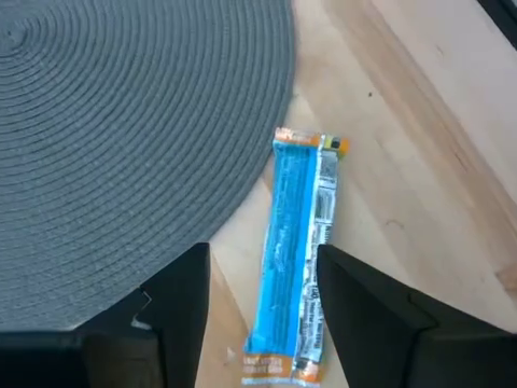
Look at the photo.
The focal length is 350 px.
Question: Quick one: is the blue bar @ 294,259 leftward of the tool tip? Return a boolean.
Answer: false

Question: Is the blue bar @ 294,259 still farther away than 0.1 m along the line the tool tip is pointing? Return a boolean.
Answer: false

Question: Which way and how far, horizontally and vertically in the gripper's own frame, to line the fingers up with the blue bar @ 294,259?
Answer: 0.022 m to the right, 0.036 m down

